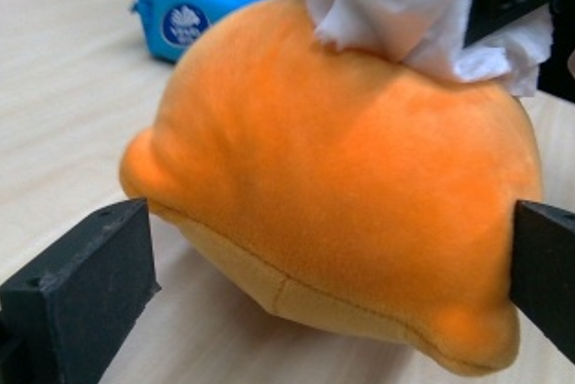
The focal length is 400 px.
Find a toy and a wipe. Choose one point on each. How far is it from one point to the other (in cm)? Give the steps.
Toy: at (335, 199), depth: about 8.3 cm
Wipe: at (397, 15), depth: about 8.8 cm
Gap in the image plane: about 4.3 cm
Depth gap = 8.8 - 8.3 = 0.5 cm
Straight-line distance = sqrt(gap in the image plane^2 + depth gap^2) = sqrt(4.3^2 + 0.5^2) = 4.3 cm
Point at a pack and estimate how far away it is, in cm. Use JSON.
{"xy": [197, 2], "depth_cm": 25.0}
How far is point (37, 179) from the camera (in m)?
0.184
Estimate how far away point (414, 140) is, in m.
0.081
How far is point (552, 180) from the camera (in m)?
0.265
